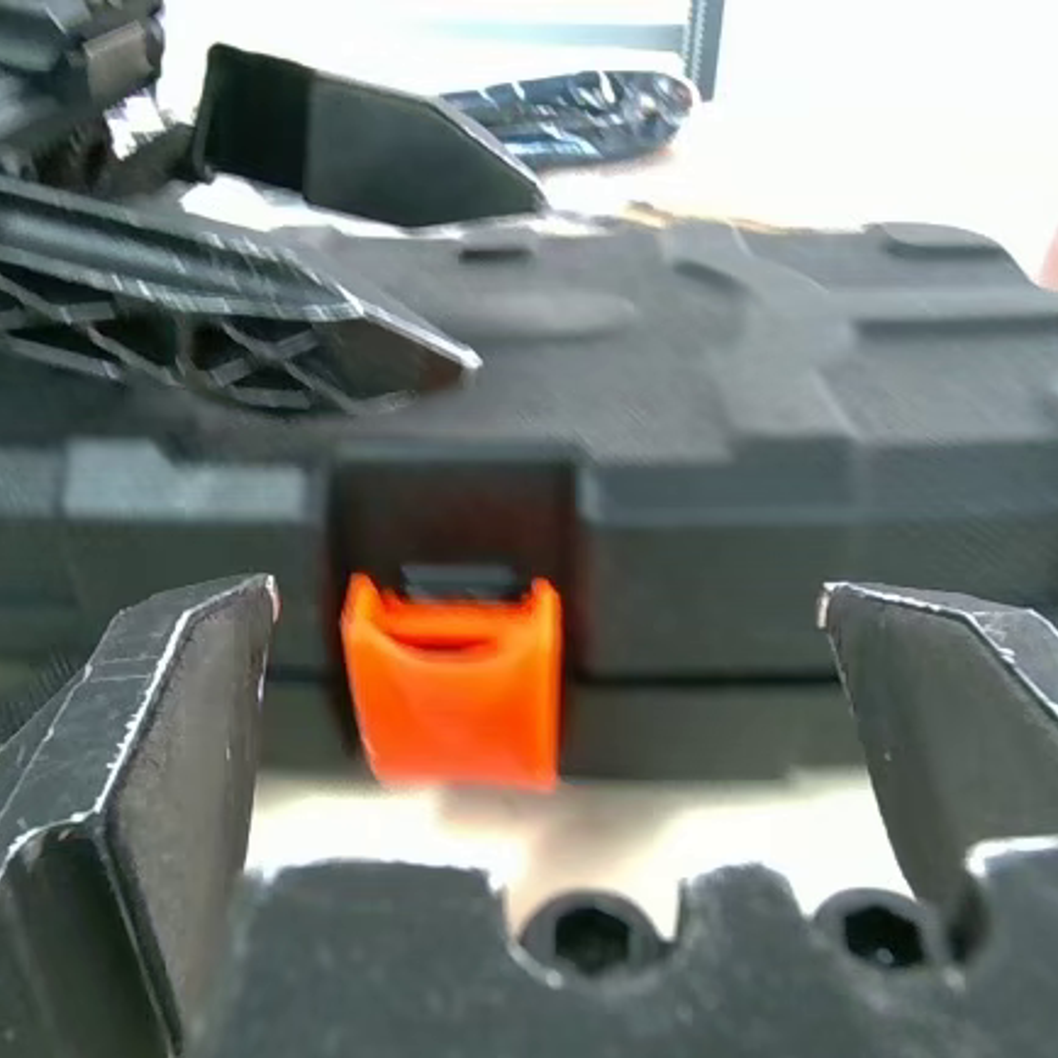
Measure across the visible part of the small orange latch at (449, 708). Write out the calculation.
Real size ≈ 2.8 cm
Endpoints: (448, 782), (453, 597)
Apparent size = √((453 - 448)² + (782 - 597)²) = 185 px
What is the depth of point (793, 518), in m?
0.128
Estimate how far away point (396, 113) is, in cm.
18.1
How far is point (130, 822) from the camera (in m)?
0.061
